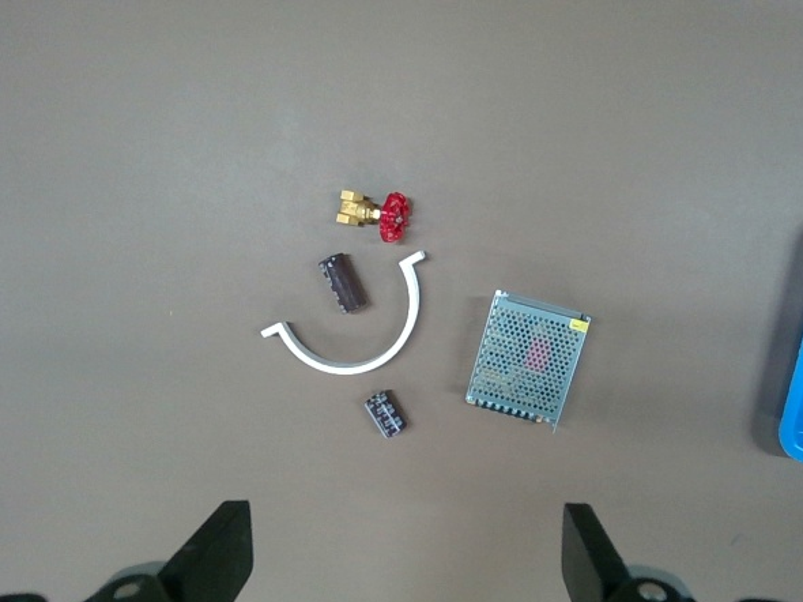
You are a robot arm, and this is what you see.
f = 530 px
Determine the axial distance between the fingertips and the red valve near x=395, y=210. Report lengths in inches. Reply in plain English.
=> Moving straight along its axis, the tool tip reaches the level of the red valve near x=395, y=210 after 15.0 in.
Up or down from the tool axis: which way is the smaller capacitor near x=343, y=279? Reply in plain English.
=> In the end effector's frame, the vertical direction toward the smaller capacitor near x=343, y=279 is up.
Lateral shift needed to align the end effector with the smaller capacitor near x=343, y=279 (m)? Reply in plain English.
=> In the left-right direction, the smaller capacitor near x=343, y=279 is displaced from the claw by 0.093 m to the left.
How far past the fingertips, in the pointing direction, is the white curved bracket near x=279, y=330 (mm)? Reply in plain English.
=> Along the gripper's pointing direction, the white curved bracket near x=279, y=330 lies ahead of the fingertips by 416 mm.
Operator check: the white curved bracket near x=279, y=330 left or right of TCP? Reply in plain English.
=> Relative to my fingers, the white curved bracket near x=279, y=330 is on my left.
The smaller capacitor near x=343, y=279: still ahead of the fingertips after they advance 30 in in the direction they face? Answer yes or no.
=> no
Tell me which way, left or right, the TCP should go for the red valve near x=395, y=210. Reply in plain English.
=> From the hand's current position, the red valve near x=395, y=210 is to the left.
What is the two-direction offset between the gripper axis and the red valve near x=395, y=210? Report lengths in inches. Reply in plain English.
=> To line the gripper up with the red valve near x=395, y=210 in its own frame, it should move 1.4 in to the left and 6.0 in up.
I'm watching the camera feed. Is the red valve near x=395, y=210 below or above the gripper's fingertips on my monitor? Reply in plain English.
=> The red valve near x=395, y=210 appears above the gripper's fingertips in the image.
